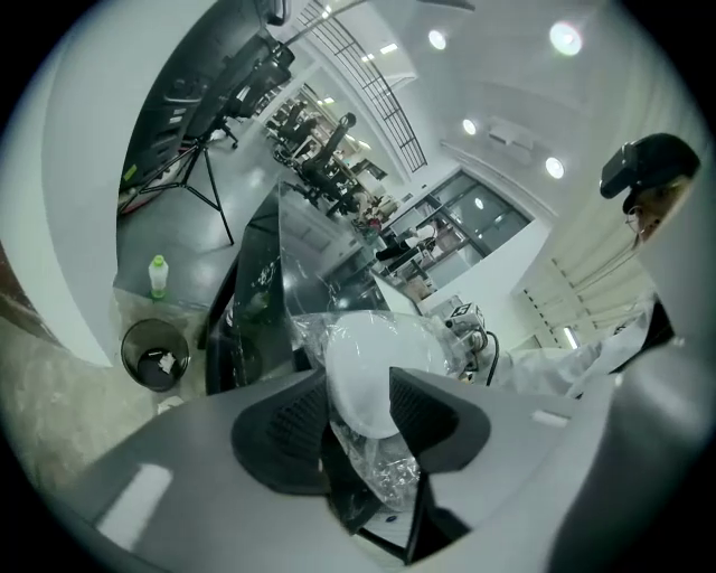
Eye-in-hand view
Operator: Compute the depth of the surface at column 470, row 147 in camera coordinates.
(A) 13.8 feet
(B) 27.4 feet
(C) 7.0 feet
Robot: A
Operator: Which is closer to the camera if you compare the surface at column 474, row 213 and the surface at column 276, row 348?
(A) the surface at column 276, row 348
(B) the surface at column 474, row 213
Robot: A
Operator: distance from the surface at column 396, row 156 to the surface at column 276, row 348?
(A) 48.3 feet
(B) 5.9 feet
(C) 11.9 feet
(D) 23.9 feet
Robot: D
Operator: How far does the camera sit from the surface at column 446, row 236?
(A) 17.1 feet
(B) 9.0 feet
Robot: A
